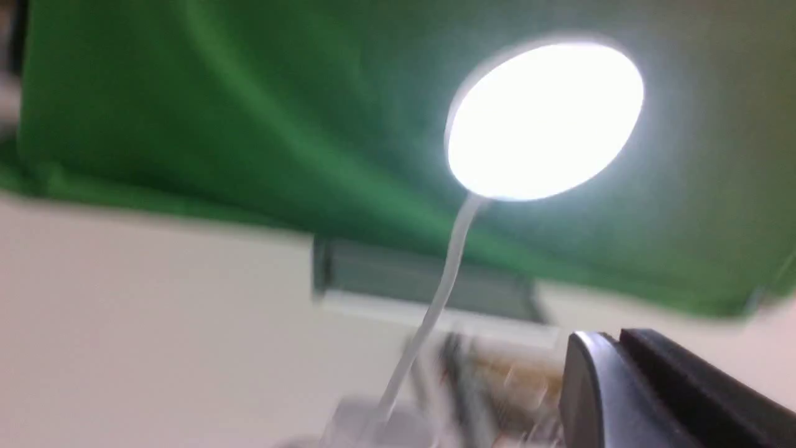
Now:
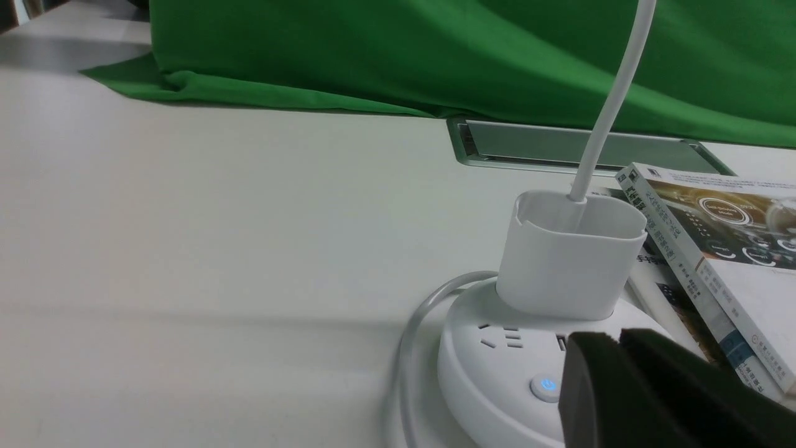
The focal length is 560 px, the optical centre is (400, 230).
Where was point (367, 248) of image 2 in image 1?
[203, 404]
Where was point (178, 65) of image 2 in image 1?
[45, 153]
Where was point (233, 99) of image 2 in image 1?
[98, 199]
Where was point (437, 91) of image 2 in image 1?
[307, 214]
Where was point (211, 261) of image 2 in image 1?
[40, 416]
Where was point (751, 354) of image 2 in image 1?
out of view
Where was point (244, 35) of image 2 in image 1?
[120, 137]
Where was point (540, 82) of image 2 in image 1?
[402, 220]
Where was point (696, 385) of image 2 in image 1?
on the gripper
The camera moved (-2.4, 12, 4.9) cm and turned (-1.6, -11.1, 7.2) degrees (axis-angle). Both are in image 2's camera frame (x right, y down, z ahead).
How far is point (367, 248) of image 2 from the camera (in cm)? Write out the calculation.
Same point in image 1: (203, 404)
Lens distortion: small
Without the rotation = (203, 404) rotated by (1.6, 11.1, -7.2) degrees = (340, 395)
Disparity in y = 395 - 248 = 147 px
Pixels from centre = 395 - 230 = 165 px
Depth = (focal length * move down - pixels from centre * move ahead) / disparity = (560 * 12 - 165 * 4.9) / 147 = (6720 - 808.5) / 147 = 5911.5 / 147 = 40.2 cm
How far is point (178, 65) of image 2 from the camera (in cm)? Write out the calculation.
Same point in image 1: (45, 153)
Lens distortion: small
Without the rotation = (45, 153) rotated by (1.6, 11.1, -7.2) degrees = (174, 180)
Disparity in y = 180 - 65 = 115 px
Pixels from centre = 180 - 230 = -50 px
Depth = (focal length * move down - pixels from centre * move ahead) / disparity = (560 * 12 - (-50) * 4.9) / 115 = (6720 - (-245)) / 115 = 6965 / 115 = 60.6 cm
